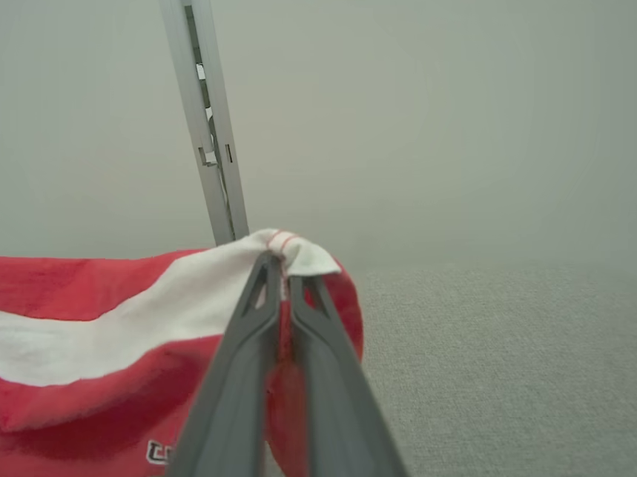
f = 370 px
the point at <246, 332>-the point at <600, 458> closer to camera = The point at <246, 332>
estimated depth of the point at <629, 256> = 79.8 cm
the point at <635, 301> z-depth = 39.2 cm
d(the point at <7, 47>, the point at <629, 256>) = 127.1 cm
